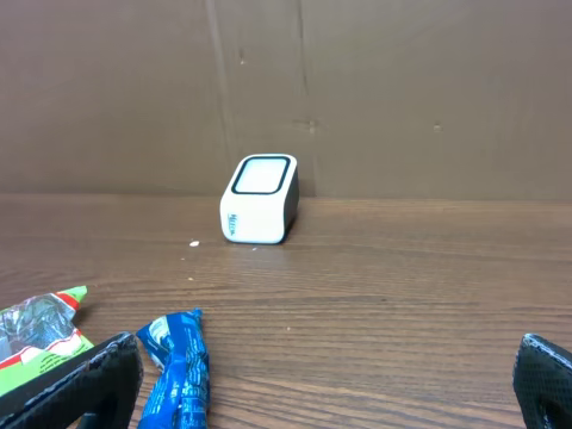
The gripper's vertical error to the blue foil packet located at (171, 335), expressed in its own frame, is 14.8 centimeters down.
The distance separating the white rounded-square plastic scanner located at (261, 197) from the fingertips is 43.6 centimeters.
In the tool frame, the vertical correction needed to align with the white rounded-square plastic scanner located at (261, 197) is 12.5 centimeters down.
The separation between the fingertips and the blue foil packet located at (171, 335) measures 25.8 centimeters.
